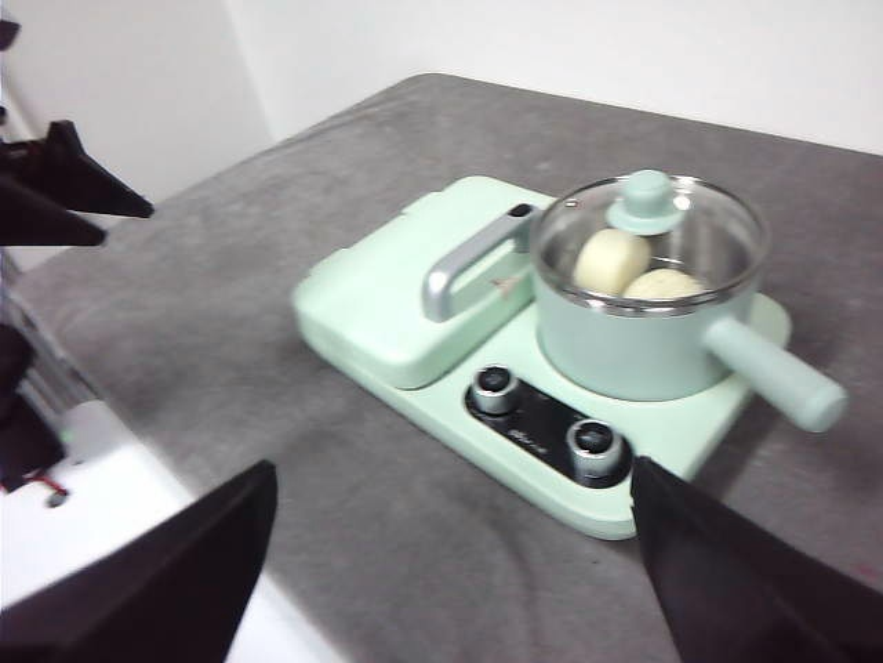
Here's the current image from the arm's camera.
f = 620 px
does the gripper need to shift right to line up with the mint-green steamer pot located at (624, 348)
yes
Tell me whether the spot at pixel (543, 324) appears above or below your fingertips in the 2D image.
above
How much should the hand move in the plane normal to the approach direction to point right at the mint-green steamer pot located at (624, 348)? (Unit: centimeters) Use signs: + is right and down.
(11.3, 8.8)
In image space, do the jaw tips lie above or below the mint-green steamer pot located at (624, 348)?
below
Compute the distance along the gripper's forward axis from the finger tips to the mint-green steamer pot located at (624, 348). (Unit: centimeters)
27.4
